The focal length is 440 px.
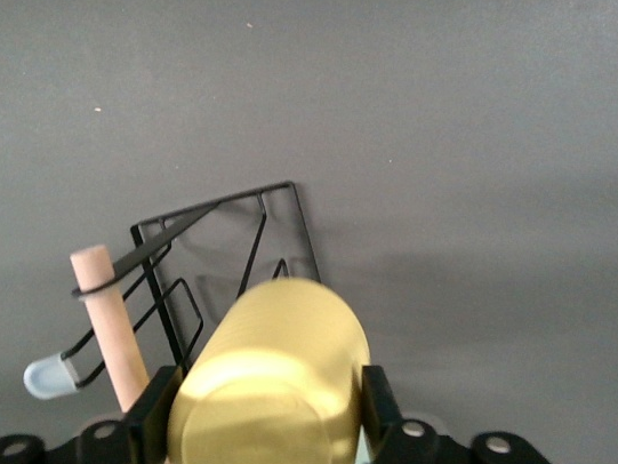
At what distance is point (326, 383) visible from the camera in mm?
127

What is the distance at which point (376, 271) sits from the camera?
1.128ft

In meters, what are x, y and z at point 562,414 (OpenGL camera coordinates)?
(0.205, -0.148, -0.362)

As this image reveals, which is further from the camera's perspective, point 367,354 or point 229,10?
point 229,10

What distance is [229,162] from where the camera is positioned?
0.331m

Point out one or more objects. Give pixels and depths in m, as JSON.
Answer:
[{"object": "holder", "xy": [265, 217], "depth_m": 0.338}, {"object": "yellow cup", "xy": [271, 406], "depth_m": 0.122}]

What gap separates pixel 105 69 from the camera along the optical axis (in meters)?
0.320

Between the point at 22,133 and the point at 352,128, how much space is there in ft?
0.836

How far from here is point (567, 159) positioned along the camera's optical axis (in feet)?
1.045

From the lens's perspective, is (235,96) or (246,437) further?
(235,96)

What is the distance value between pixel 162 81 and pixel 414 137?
0.187 metres

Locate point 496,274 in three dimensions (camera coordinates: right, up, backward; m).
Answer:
(0.142, -0.033, -0.340)

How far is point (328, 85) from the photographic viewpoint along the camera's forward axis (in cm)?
31.6

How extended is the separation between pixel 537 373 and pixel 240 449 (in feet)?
1.022

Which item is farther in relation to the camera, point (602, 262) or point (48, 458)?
point (602, 262)

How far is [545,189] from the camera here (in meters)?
0.324

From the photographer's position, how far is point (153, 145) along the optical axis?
1.085 ft

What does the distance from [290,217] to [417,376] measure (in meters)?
0.166
